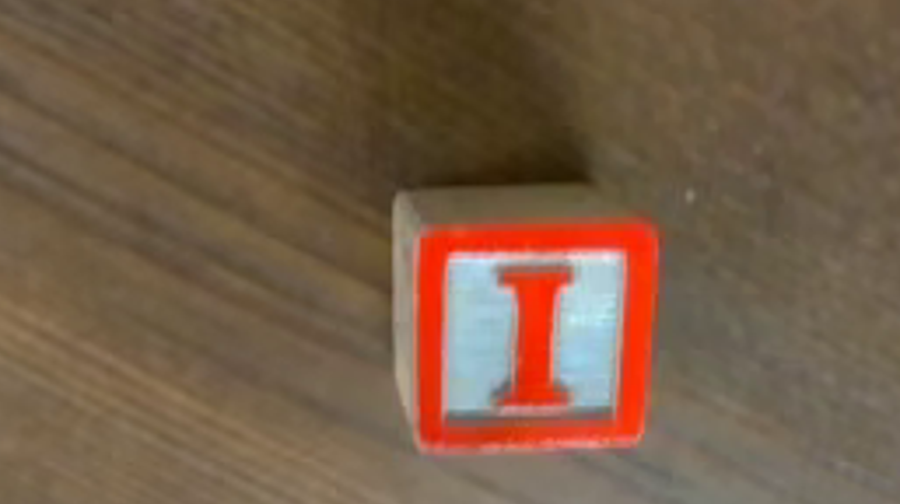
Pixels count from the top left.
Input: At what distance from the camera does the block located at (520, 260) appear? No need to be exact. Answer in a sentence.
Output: The block located at (520, 260) lies at roughly 0.14 m from the camera.
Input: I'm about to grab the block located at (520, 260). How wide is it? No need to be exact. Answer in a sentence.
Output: Width-wise, the block located at (520, 260) comes in at 0.03 m.
